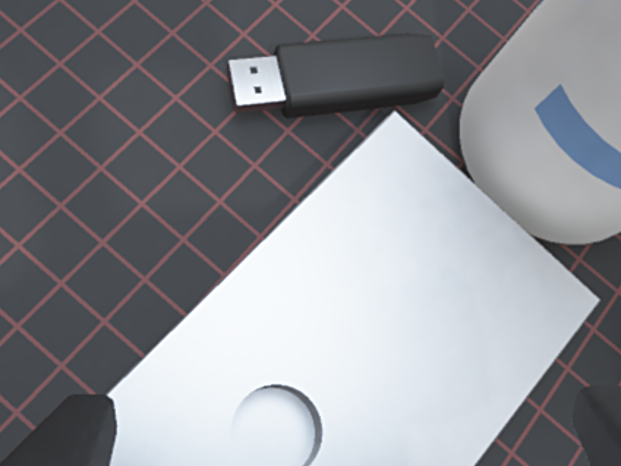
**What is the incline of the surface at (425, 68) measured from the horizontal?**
5°

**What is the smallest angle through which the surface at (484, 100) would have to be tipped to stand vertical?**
0°

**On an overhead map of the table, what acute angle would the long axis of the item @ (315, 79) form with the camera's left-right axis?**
12°

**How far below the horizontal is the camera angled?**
69°

